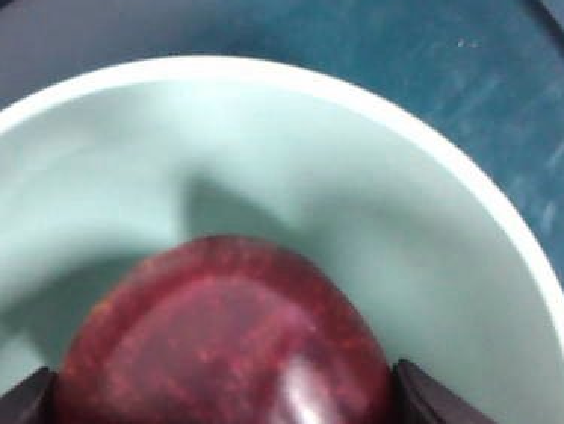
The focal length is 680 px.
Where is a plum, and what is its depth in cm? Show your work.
Location: (232, 406)
Edge pixels: (55, 408), (393, 408)
Size in the image = 393 − 55 = 338 px
Real size ≈ 5.5 cm
Distance = focal length × real size / size in the image = 680 × 5.5 / 338 = 11.1 cm
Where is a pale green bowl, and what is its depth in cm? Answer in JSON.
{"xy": [185, 76], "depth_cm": 11.6}
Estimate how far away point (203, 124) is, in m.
0.133
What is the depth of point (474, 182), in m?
0.118
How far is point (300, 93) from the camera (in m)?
0.118
